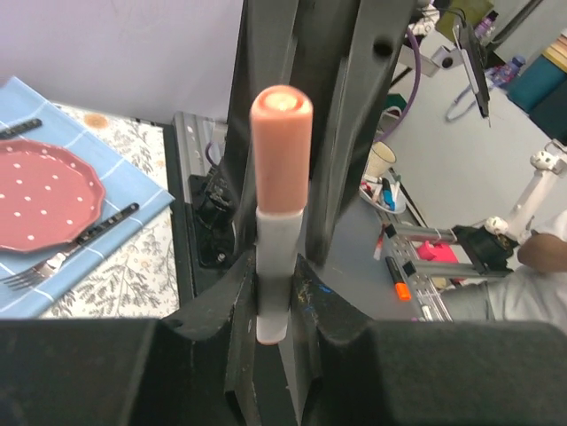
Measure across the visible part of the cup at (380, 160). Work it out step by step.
True size ≈ 9.0 cm
Endpoints: (376, 176), (386, 145)
Size in the image = sqrt((386 - 376)^2 + (176 - 145)^2) = 33 px
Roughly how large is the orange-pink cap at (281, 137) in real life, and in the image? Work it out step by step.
True size ≈ 3.4 cm
Endpoints: (281, 85), (281, 213)
Size in the image = 213 - 85 = 128 px
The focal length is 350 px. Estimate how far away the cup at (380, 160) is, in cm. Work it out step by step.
Depth = focal length * true size / size in the image = 350 * 9.0 / 33 = 95.5 cm
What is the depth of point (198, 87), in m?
0.732
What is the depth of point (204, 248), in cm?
57.2
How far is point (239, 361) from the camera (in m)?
0.071
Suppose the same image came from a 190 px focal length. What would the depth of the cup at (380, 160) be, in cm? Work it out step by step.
Depth = focal length * true size / size in the image = 190 * 9.0 / 33 = 51.8 cm
